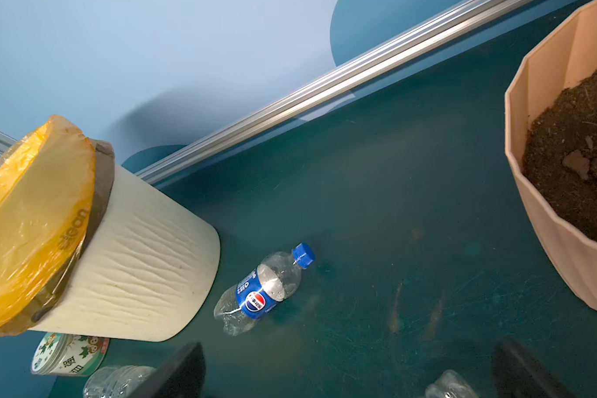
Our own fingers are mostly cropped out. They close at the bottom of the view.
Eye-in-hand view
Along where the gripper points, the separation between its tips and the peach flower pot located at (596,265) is 6.5 cm.
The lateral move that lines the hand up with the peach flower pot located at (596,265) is 13.4 cm to the right.
